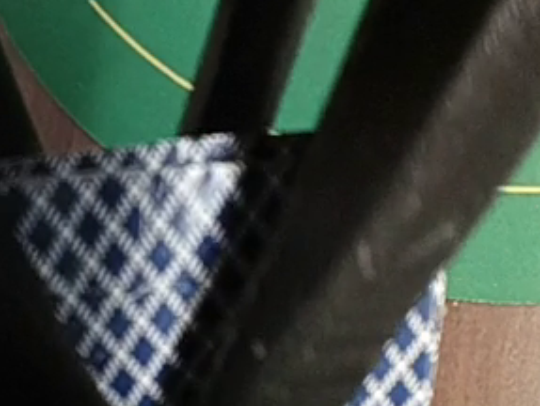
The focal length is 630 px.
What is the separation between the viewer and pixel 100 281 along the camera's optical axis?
0.05m

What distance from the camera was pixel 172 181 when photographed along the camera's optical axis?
0.163 feet

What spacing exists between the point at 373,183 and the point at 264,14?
50 millimetres

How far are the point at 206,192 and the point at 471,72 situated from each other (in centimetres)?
2.4

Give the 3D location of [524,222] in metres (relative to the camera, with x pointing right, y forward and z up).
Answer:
(0.085, 0.200, -0.006)

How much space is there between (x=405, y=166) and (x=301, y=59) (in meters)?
0.19

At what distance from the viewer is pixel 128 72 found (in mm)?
230

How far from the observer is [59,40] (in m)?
0.24

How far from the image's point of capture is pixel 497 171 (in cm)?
3.9

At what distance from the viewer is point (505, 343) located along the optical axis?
0.650ft

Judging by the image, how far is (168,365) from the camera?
0.167 feet

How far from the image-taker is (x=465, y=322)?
20.1 centimetres

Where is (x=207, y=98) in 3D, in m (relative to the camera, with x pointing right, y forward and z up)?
(-0.008, 0.085, 0.014)

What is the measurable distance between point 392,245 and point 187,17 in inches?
8.01

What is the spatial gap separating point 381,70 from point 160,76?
19.6cm

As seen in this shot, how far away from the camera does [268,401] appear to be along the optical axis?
0.04 meters

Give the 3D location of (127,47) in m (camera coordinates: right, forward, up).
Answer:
(-0.053, 0.230, 0.059)
